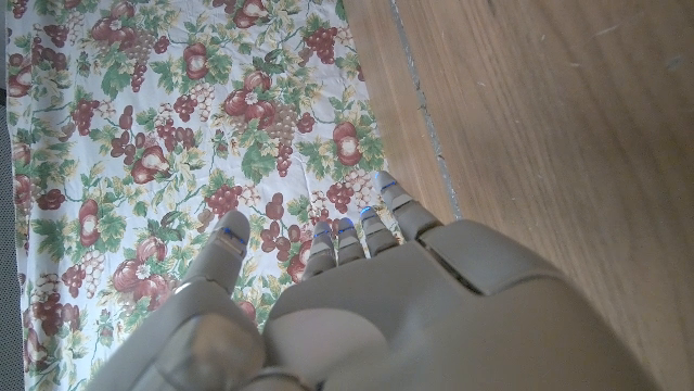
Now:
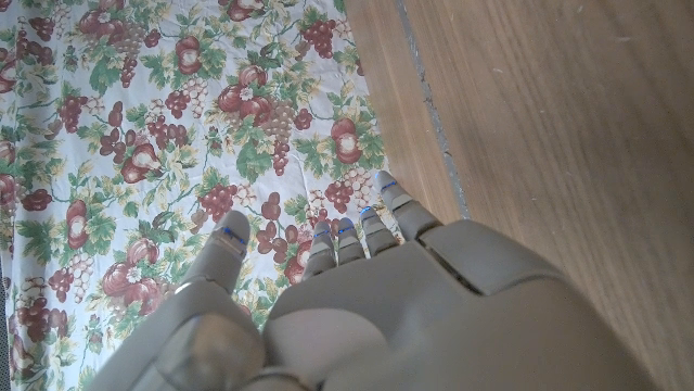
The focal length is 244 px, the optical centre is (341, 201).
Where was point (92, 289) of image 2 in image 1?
[103, 285]
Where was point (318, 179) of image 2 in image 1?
[320, 180]
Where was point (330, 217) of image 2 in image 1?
[331, 217]
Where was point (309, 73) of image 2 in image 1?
[312, 78]
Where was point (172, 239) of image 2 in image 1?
[180, 237]
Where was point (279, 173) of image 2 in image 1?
[282, 174]
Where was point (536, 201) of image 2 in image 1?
[515, 200]
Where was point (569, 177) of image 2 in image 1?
[540, 179]
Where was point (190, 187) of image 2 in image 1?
[197, 187]
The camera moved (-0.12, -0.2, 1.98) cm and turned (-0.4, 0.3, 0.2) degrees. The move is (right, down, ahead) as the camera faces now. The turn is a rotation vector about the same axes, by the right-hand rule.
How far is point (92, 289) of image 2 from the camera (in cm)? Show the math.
In image 1: (103, 285)
Lens distortion: small
Without the rotation = (103, 285) rotated by (0.4, -0.3, -0.2) degrees = (101, 284)
Parallax in x = 101 - 92 = 9 px, too small to triangulate
Depth ~ 49.6 cm
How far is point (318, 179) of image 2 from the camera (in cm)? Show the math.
In image 1: (320, 180)
Lens distortion: small
Without the rotation = (320, 180) rotated by (0.4, -0.3, -0.2) degrees = (319, 178)
Parallax in x = 319 - 318 = 1 px, too small to triangulate
Depth ~ 52.2 cm
